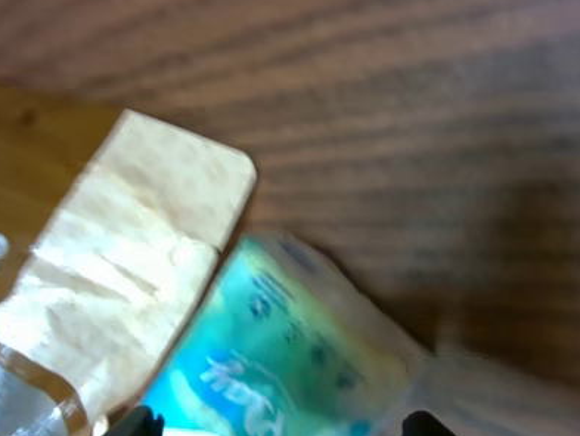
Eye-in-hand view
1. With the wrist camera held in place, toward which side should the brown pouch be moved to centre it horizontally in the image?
Right
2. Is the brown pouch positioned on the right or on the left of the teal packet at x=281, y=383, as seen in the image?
Left
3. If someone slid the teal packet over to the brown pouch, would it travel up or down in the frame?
Up
